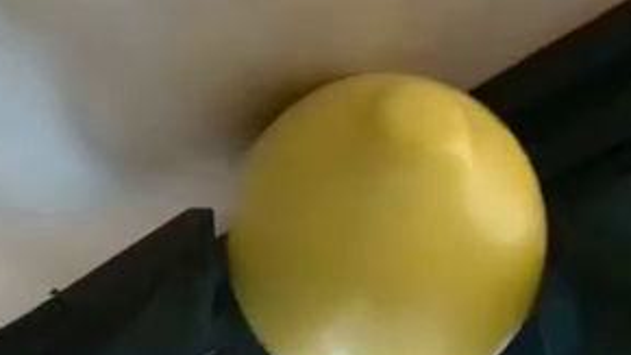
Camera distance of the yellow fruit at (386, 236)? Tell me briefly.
8.3cm or so.

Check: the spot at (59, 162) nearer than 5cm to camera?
No

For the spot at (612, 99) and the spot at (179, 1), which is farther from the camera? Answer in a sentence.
It's the spot at (612, 99).

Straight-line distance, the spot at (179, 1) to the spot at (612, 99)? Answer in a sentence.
I'd say 8.7cm.

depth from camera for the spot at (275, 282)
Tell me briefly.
8.9cm.

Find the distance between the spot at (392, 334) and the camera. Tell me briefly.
About 8.4cm from the camera.

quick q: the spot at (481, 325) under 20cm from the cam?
Yes

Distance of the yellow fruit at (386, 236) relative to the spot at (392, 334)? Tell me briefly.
Roughly 1.2cm in a straight line.

